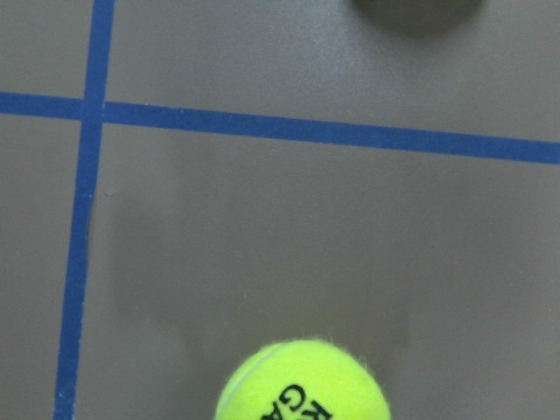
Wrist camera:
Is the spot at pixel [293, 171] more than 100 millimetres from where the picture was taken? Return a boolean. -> True
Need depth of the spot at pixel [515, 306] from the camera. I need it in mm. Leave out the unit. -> 188
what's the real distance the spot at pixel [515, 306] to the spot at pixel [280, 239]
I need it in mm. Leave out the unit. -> 114
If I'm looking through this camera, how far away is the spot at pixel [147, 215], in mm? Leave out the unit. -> 189
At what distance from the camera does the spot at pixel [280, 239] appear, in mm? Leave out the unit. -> 188
